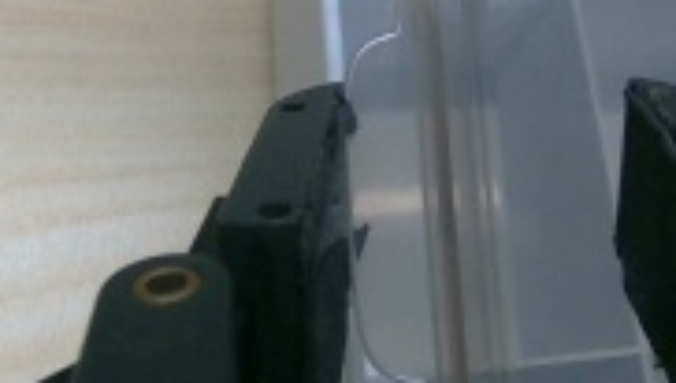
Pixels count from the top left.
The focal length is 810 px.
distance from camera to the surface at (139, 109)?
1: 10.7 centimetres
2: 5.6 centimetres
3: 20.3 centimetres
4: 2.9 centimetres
3
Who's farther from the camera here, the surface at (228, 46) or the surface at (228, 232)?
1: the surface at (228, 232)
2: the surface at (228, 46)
2
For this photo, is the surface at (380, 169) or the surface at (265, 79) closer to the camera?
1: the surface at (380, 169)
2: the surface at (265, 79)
1
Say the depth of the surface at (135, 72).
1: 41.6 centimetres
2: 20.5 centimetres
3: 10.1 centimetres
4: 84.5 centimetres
2
